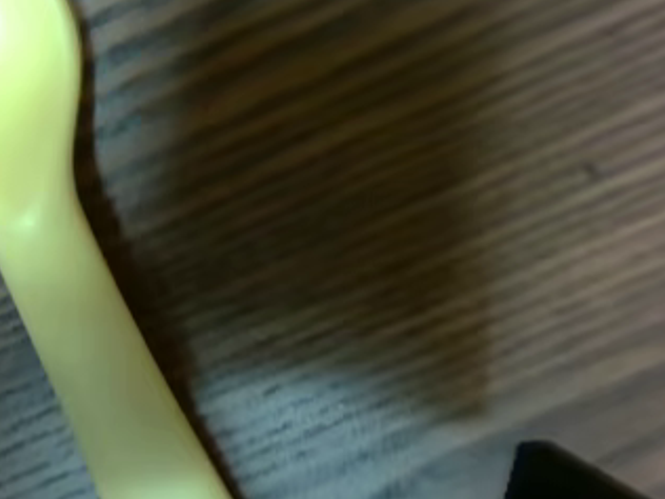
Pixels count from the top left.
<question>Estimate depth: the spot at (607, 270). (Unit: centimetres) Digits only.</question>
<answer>10.8</answer>
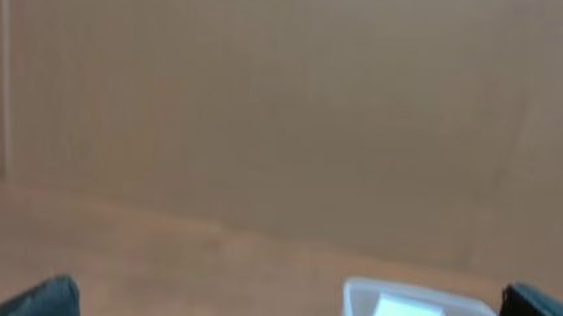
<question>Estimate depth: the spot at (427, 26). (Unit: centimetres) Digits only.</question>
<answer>62.0</answer>
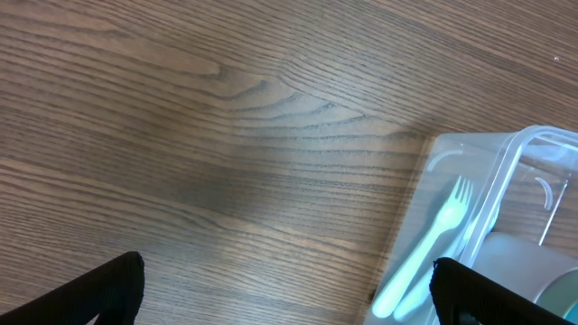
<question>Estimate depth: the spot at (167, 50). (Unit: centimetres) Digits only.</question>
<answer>23.3</answer>
